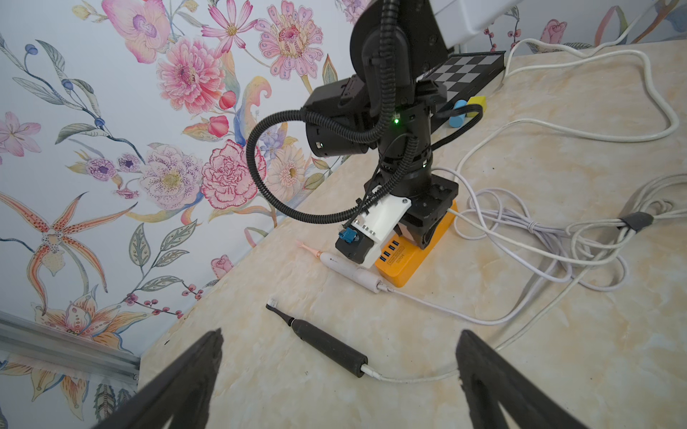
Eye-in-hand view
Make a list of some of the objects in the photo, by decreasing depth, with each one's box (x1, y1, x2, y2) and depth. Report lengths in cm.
- black and white checkerboard: [424, 51, 505, 132]; 59.1 cm
- black electric toothbrush: [266, 299, 368, 378]; 30.4 cm
- white cable: [362, 0, 687, 383]; 29.6 cm

